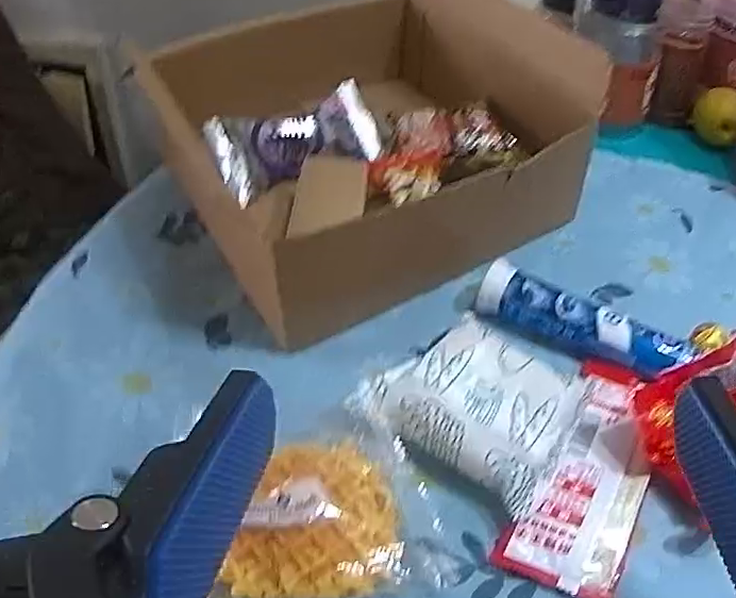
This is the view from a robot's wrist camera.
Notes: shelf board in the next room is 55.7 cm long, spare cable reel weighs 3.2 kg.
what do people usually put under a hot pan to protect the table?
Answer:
A trivet or heat-proof mat
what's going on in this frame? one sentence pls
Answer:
A gripper is reaching over a table with a floral cloth, where several packaged items lie in front of a cardboard box holding more wrapped items.
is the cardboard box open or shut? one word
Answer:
Open
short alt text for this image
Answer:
Gripper above packaged snacks on a table
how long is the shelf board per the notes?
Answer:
The shelf board is 55.7 cm long.
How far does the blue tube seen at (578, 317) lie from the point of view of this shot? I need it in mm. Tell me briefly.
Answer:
Close to 349 mm.
